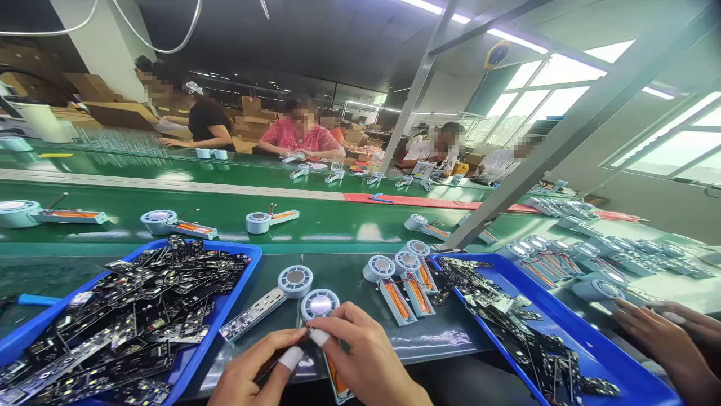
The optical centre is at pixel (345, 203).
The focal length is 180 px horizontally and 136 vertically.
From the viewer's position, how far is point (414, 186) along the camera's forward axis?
1.241 meters

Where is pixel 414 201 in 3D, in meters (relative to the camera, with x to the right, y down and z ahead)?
(0.328, -0.012, 0.845)

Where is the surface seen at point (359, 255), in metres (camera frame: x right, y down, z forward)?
(0.036, 0.172, 0.440)

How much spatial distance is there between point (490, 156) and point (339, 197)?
78.37 inches

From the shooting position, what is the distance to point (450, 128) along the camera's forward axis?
1.436m

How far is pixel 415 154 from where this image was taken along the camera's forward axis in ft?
5.028

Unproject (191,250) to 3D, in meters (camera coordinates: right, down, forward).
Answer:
(-0.316, 0.129, 0.363)

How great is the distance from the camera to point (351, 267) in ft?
1.351

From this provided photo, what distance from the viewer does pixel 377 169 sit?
109.2cm

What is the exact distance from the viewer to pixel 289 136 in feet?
3.590

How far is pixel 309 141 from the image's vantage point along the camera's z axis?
3.731ft

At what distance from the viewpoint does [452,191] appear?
14.123ft

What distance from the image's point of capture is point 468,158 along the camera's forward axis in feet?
10.832
